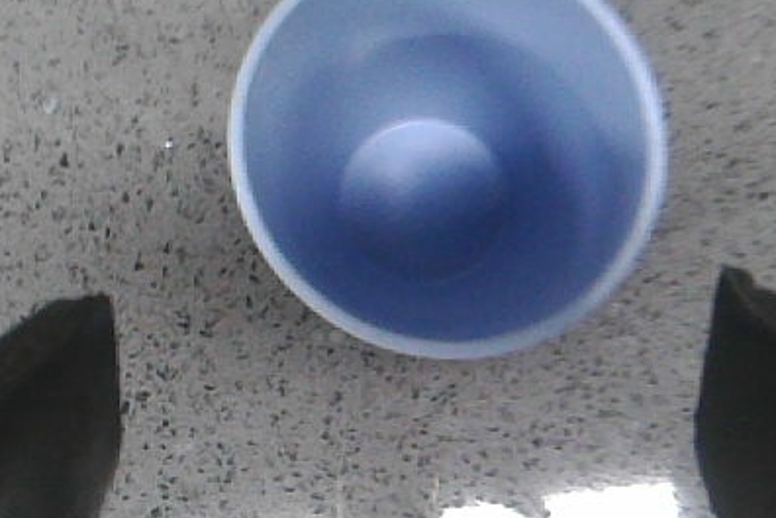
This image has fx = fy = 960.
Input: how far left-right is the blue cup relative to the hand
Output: right 1.4cm
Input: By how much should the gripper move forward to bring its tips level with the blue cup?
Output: 16.2cm
